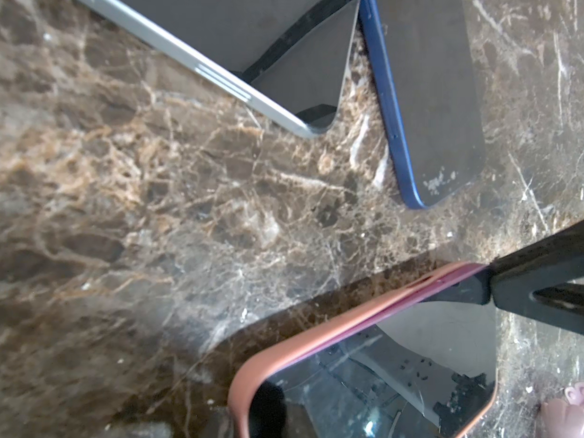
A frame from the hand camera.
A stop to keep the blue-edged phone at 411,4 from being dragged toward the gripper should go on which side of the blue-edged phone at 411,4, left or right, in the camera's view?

Left

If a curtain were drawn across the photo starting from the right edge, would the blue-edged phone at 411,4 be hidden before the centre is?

Yes

